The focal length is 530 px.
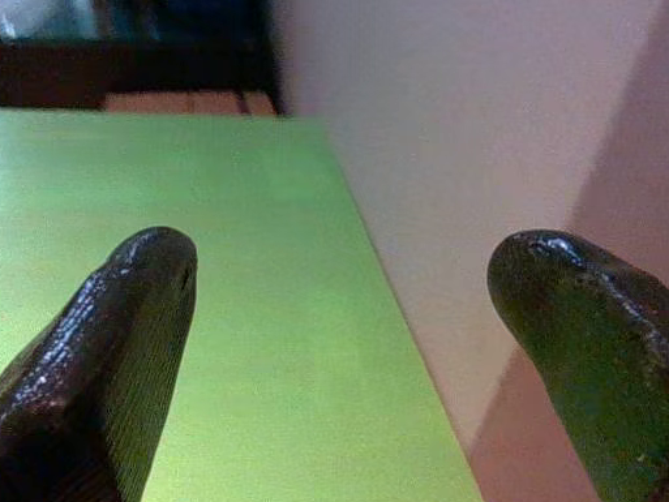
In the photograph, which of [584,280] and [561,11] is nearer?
[584,280]

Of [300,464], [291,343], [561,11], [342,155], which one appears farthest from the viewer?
[342,155]

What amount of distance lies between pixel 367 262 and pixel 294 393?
5.89 inches

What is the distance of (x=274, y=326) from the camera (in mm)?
390

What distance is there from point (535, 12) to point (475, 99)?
62 mm

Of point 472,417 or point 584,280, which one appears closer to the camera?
point 584,280

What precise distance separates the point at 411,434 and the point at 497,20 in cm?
24.4

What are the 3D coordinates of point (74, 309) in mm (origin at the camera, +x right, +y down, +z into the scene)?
(-34, 8, 68)

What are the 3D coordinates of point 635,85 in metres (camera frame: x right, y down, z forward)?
(0.107, -0.059, 0.187)

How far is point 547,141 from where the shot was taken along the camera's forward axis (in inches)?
9.25

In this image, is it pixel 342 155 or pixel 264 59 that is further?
pixel 264 59

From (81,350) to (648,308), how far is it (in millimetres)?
73

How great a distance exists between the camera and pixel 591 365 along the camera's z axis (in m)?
0.08

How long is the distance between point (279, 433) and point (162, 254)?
0.26m

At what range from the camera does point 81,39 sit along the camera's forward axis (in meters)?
0.91

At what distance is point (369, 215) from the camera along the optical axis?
0.50m

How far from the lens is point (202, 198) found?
1.694ft

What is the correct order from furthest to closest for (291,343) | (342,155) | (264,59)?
(264,59) → (342,155) → (291,343)

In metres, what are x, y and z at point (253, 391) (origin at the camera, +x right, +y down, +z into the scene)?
(-0.053, 0.091, 0.344)

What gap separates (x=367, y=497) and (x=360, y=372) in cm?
8.6

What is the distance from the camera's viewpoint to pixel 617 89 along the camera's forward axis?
0.20m

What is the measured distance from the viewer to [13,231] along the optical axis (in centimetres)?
44.7

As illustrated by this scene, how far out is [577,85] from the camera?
0.701 feet
